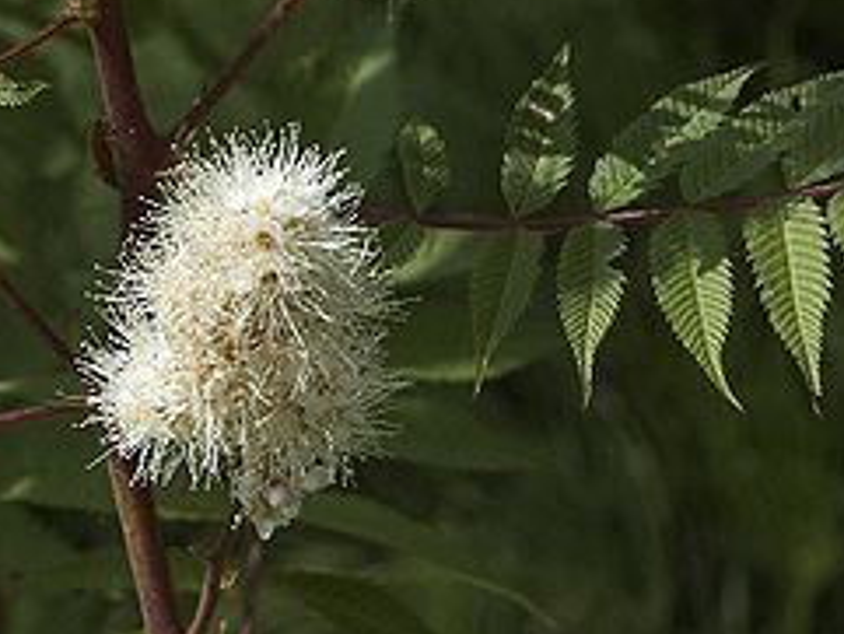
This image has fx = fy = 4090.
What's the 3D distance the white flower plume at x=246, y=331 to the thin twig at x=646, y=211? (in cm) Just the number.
8.9
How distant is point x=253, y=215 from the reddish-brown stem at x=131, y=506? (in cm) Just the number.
7.1
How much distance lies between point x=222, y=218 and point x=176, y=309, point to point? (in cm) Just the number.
1.9
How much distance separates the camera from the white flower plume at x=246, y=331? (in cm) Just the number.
75.4
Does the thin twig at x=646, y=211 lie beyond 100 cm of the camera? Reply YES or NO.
NO
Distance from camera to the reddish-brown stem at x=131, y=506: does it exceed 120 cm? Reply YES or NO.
NO
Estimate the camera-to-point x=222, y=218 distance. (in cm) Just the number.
76.0
